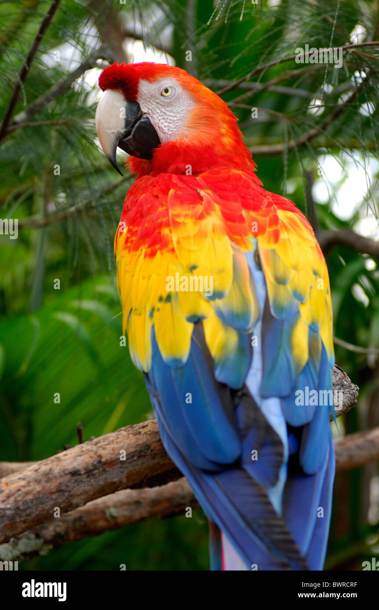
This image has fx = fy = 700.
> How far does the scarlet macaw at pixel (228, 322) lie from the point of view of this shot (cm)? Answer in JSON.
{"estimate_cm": 62.8}
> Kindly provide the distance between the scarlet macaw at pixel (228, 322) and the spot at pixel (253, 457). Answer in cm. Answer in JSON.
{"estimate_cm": 12.2}
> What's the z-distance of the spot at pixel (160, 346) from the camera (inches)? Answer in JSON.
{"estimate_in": 25.4}
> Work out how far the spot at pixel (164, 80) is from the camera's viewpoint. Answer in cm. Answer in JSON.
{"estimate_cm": 76.7}
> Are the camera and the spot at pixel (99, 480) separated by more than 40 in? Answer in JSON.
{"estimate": false}
